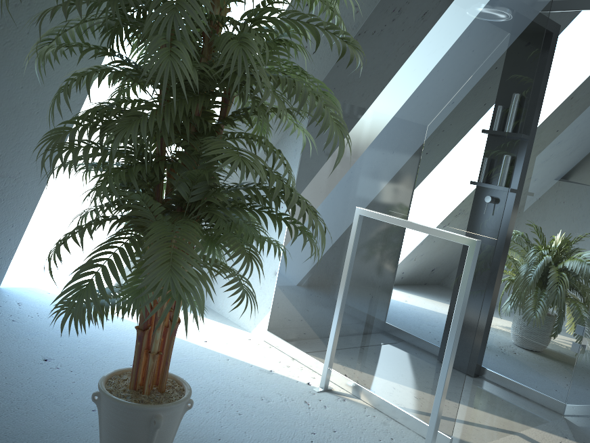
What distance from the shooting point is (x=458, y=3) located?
8.20 feet

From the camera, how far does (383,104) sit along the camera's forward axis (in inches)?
109

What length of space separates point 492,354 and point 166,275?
99.8 inches

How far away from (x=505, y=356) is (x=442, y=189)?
1.32 m

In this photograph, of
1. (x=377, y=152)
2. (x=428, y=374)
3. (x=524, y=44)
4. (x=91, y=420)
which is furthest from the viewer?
(x=377, y=152)

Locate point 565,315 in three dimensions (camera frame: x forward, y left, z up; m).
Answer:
(3.09, -1.39, -0.48)

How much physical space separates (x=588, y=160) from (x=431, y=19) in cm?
115

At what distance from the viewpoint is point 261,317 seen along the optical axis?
3344mm

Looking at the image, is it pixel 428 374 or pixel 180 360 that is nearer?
pixel 428 374

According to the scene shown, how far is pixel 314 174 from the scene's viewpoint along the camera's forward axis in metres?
3.10

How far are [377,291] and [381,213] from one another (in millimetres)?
384

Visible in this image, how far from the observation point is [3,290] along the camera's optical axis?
329 centimetres

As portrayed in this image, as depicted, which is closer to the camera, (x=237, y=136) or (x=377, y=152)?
(x=237, y=136)

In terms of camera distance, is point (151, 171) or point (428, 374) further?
point (428, 374)

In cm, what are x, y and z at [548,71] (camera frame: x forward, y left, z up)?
(321, -136, 81)

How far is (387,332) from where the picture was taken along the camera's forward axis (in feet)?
8.77

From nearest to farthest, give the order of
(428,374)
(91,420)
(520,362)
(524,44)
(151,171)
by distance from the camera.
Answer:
(151,171), (91,420), (524,44), (428,374), (520,362)

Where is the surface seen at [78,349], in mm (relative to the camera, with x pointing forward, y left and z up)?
(2707, 971, -573)

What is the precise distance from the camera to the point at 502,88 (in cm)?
232

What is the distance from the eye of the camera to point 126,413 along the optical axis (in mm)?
1748

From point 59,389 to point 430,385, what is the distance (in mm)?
1466

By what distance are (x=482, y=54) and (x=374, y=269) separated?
3.39 ft

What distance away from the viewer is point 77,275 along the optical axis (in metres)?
1.56
